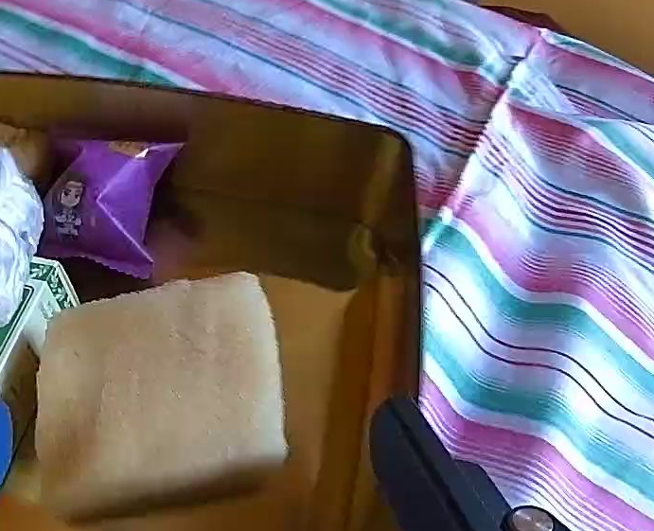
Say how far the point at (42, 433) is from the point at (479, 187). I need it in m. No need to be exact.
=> 0.21
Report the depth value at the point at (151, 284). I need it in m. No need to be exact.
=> 0.21
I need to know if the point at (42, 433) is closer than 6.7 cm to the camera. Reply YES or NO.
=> NO
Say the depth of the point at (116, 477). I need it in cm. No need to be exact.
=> 13
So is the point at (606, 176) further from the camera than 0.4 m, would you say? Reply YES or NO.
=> NO
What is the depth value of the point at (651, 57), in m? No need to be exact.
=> 0.70
